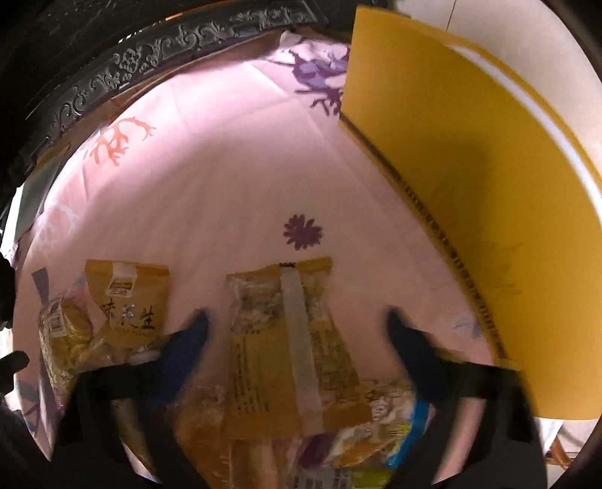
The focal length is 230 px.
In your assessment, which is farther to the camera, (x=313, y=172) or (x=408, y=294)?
(x=313, y=172)

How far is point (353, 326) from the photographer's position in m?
0.132

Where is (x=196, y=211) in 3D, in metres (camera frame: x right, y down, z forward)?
(-0.077, -0.026, 0.162)

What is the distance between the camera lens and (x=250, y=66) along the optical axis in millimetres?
262

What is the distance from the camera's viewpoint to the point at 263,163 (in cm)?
18.0

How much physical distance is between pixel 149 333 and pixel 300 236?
0.117 m

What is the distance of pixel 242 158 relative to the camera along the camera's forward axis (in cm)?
18.2

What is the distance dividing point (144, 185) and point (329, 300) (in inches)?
7.27

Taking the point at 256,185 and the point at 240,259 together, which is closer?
the point at 240,259

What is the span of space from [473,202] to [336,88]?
0.711 ft

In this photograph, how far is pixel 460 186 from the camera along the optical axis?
0.358 feet

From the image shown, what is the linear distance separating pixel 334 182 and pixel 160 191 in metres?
0.146

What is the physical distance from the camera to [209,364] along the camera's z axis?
121 millimetres

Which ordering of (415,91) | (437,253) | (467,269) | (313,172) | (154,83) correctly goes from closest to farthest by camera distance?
(415,91) < (467,269) < (437,253) < (313,172) < (154,83)

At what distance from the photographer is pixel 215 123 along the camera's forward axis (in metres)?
0.202

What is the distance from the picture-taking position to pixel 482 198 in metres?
0.097

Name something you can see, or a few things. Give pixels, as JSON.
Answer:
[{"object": "crinkly blue-edged wrapper", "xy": [380, 440]}]

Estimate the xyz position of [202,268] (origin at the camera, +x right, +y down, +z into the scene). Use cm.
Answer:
(-6.4, 1.5, 14.5)
